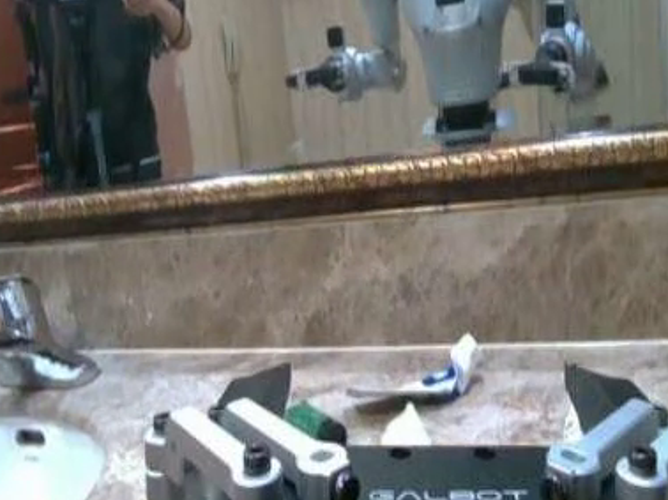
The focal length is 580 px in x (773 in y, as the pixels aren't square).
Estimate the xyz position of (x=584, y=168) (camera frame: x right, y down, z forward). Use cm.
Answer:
(26.6, -6.4, 58.3)

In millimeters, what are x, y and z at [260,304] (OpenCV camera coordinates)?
(-94, 53, 771)

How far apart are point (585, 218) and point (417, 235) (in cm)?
19.0

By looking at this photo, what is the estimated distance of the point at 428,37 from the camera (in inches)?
53.82

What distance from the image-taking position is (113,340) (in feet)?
2.87

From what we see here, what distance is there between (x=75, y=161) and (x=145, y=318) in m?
1.05

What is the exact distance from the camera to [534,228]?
0.62 m

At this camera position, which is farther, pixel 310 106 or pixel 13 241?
pixel 310 106

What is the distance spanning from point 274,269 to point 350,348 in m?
0.12

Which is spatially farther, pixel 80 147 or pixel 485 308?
pixel 80 147

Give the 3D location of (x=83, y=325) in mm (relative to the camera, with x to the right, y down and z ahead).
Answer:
(-363, 82, 891)

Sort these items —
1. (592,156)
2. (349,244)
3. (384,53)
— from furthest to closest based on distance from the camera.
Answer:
(384,53), (349,244), (592,156)

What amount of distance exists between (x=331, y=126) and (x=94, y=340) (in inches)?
82.57

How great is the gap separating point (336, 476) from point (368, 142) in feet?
8.04

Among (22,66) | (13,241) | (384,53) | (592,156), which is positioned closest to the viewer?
(592,156)

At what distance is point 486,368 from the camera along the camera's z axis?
62.6 cm

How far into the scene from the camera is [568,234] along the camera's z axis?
60.7 cm

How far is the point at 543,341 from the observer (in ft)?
2.09

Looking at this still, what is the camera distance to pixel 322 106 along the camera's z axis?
265.1cm

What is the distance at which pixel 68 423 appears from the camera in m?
0.76

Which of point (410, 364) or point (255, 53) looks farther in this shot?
point (255, 53)

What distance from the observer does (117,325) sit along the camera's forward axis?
0.87 m

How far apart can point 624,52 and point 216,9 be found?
1.87 m
